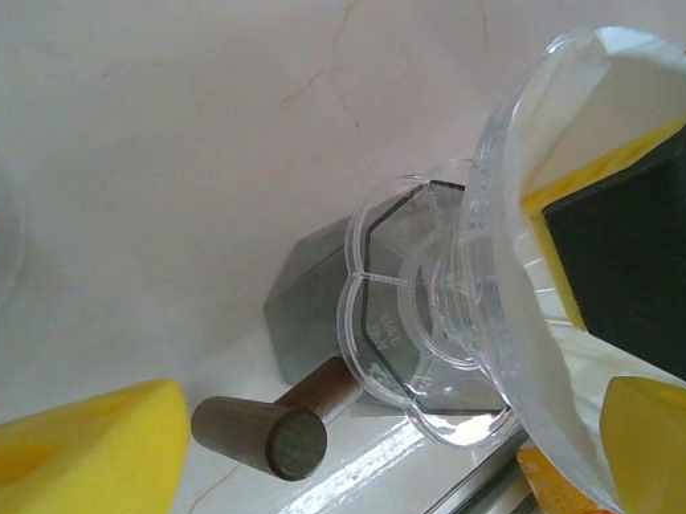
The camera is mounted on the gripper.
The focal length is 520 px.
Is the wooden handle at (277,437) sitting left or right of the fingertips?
left

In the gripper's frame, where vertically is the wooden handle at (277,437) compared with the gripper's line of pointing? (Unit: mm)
down: 47

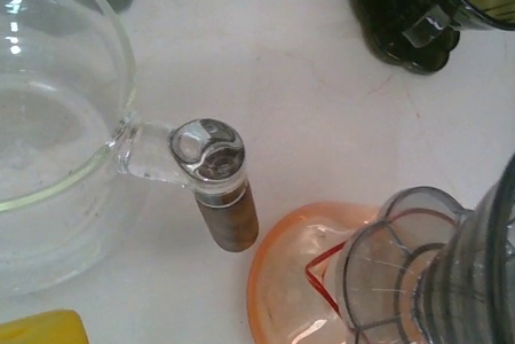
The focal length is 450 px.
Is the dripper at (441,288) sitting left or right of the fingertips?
right

